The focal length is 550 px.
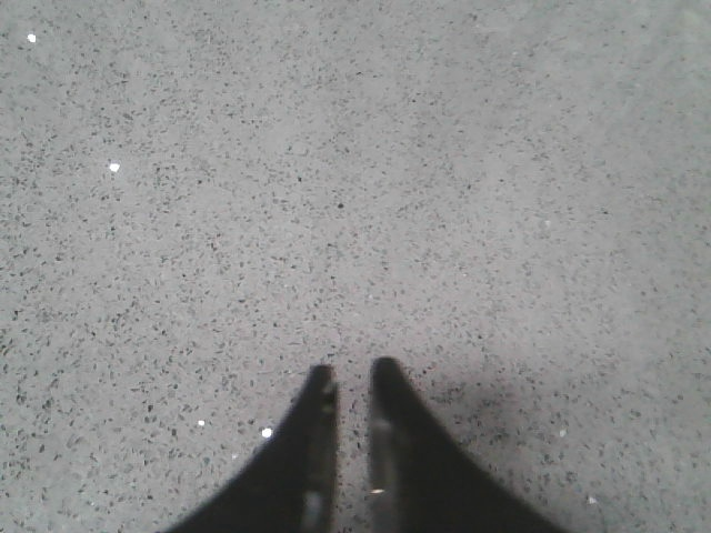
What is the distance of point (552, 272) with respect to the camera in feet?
0.935

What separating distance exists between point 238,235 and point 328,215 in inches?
1.86

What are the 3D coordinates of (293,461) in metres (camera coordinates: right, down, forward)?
(-0.008, 0.029, 0.077)

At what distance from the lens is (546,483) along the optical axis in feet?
0.780

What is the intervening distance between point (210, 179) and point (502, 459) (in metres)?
0.196

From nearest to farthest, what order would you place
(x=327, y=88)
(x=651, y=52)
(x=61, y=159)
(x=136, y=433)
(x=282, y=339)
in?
(x=136, y=433), (x=282, y=339), (x=61, y=159), (x=327, y=88), (x=651, y=52)

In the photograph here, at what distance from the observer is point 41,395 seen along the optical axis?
0.231 meters

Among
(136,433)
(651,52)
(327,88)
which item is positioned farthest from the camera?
(651,52)

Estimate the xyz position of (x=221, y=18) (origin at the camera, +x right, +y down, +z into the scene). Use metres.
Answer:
(-0.081, -0.147, 0.344)

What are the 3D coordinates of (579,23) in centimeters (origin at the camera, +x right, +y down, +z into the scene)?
(15.5, -15.7, 37.6)

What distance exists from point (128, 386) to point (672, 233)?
0.290m

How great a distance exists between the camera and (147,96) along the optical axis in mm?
309

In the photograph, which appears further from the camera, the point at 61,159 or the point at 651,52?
the point at 651,52

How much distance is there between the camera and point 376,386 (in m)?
0.103

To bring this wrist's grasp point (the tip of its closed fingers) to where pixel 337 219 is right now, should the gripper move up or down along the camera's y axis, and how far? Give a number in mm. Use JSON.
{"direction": "up", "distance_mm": 50}

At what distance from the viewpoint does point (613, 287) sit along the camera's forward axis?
285 mm

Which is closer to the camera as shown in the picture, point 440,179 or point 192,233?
point 192,233

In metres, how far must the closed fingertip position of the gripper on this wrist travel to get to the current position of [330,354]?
0.137

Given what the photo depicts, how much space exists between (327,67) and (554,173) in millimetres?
149

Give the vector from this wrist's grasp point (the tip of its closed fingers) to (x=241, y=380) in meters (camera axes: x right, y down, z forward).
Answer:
(-0.052, 0.024, 0.126)

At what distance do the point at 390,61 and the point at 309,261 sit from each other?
0.488ft

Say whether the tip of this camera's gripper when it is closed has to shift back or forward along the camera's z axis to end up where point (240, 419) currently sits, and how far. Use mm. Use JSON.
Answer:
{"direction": "forward", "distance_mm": 119}

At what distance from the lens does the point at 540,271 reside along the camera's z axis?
28.4 cm

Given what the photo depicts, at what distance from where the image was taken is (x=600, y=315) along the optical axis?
27.7 centimetres

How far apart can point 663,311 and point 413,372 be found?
5.38 inches

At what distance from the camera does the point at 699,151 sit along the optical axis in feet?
1.099

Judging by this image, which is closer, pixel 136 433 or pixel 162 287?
pixel 136 433
